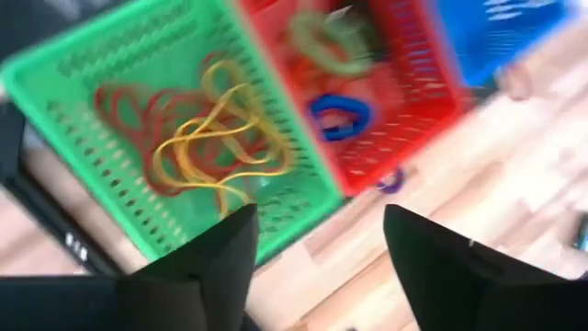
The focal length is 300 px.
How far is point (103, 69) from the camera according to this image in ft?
0.568

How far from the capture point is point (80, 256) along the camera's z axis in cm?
30.8

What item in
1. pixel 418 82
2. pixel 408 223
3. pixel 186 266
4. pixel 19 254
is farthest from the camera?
pixel 19 254

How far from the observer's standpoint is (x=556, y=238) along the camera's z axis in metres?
0.548

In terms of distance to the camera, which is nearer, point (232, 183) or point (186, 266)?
point (186, 266)

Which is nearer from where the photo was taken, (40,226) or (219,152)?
(219,152)

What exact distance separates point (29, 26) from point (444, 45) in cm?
36.4

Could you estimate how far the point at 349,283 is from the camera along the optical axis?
43.1 cm

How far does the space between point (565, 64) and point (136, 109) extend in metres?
0.643

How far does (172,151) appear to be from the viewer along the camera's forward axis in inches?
7.92

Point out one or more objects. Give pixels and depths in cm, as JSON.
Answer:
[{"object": "red basket", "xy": [386, 83], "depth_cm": 24.7}, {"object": "green basket", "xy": [119, 119], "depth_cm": 19.1}]

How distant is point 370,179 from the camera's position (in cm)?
19.7

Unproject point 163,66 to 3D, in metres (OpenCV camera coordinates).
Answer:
(-0.088, -0.067, 0.196)

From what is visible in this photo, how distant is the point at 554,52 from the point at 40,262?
2.513 feet

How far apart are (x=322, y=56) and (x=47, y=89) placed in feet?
0.511

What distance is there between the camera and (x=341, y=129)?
23.6cm

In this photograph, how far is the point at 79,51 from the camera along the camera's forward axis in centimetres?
14.7

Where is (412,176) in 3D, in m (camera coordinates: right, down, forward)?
(0.170, 0.013, 0.436)
